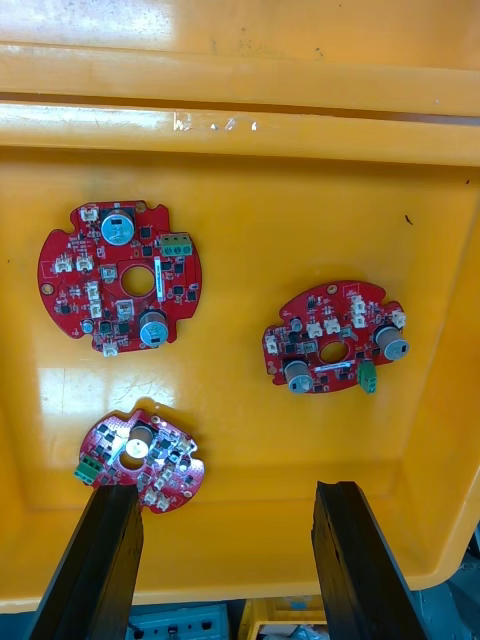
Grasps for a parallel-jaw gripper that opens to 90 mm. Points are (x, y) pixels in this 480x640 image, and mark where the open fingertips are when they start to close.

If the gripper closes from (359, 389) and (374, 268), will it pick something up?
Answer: Yes

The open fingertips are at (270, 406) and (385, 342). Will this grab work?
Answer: No

